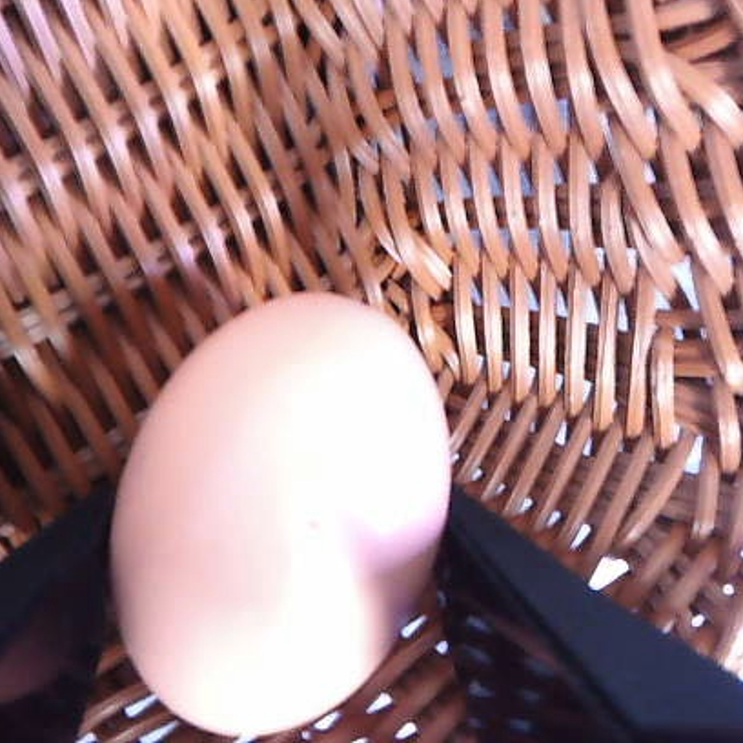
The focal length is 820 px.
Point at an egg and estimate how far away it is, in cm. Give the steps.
Pixel: (281, 510)
Opposite edges: (128, 464), (430, 565)
Size in pixels = √((430 − 128)² + (565 − 464)²) = 318 px
Physical size ≈ 3.9 cm
Depth = focal length × physical size / size in pixels = 820 × 3.9 / 318 = 10.1 cm
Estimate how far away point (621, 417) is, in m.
0.135
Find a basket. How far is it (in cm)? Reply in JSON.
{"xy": [510, 106], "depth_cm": 11.5}
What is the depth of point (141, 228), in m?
0.124
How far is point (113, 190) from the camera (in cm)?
12.2
